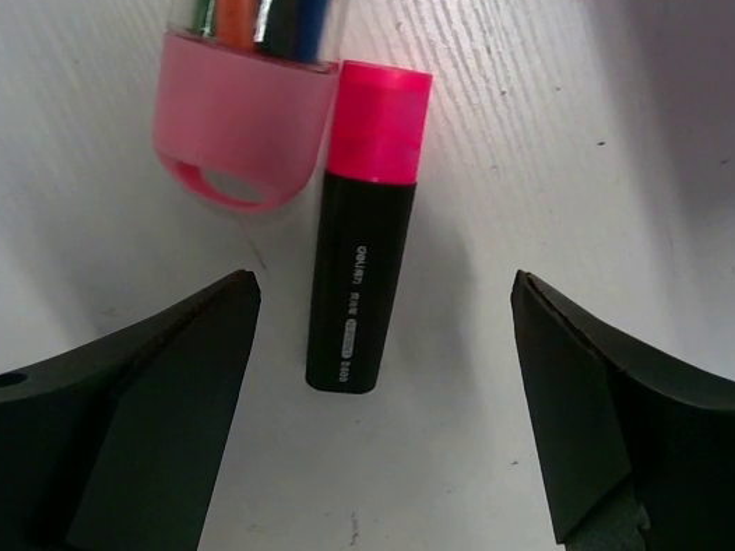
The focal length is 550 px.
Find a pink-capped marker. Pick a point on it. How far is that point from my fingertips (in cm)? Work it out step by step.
Where the fingertips would meet: at (383, 284), depth ≈ 14.9 cm
Pink-capped marker: at (383, 102), depth ≈ 15.2 cm
Forward = object depth - fingertip depth = 15.2 - 14.9 = 0.3 cm
Right of the fingertips ≈ 0.0 cm
Down from the fingertips ≈ -5.0 cm
Total distance = sqrt(forward^2 + right^2 + down^2) = sqrt(0.3^2 + 0.0^2 + (-5.0)^2) = 5.0 cm
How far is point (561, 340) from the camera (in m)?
0.107
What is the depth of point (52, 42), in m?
0.151
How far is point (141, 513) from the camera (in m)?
0.087
